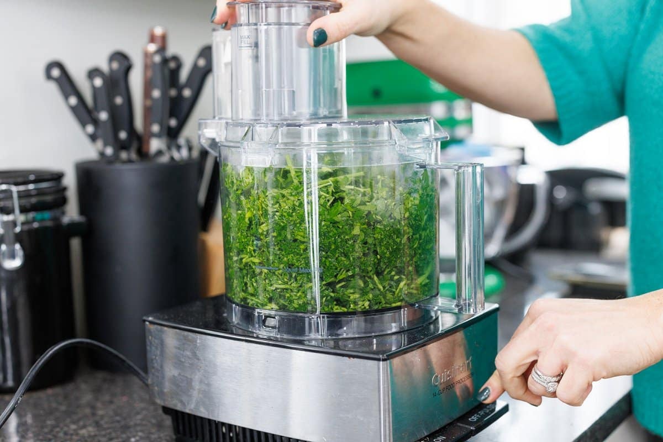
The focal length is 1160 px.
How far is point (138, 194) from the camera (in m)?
1.231
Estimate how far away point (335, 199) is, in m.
0.970
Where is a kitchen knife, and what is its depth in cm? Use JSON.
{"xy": [147, 97], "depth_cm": 131.2}
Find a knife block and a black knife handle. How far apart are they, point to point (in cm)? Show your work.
Knife block: pixel (136, 247), depth ≈ 123.9 cm
Black knife handle: pixel (121, 100), depth ≈ 128.4 cm
Gap across the image ≈ 16.4 cm
Depth gap = 128.4 − 123.9 = 4.5 cm
Distance = √(gap across the image² + depth gap²) = √(16.4² + 4.5²) = 17.0 cm
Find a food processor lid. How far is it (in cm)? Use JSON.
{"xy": [322, 132], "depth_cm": 97.1}
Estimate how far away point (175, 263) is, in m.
1.260
